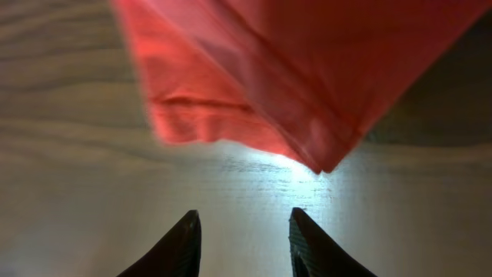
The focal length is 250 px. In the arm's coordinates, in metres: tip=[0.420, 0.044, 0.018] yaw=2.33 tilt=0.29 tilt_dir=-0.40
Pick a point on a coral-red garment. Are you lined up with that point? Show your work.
Coral-red garment: at (275, 75)
Going straight down, the gripper lands at: (260, 178)
Offset right in the image ≈ 0.005 m
Offset up in the image ≈ 0.052 m
Image right, in the arm's axes = (cos(yaw), sin(yaw)) = (cos(2.33), sin(2.33)) = (-0.688, 0.725)
Image up, in the arm's axes = (-sin(yaw), cos(yaw)) = (-0.725, -0.688)
Move = offset right · image right + offset up · image up = 0.005 · (-0.688, 0.725) + 0.052 · (-0.725, -0.688) = (-0.041, -0.032) m
Target = tip + move = (0.420, 0.044) + (-0.041, -0.032) = (0.379, 0.012) m
Length of the move = √((-0.041)² + (-0.032)²) = 0.052 m
Lined up (within 0.02 m)? 0.052 ≥ 0.02, so no
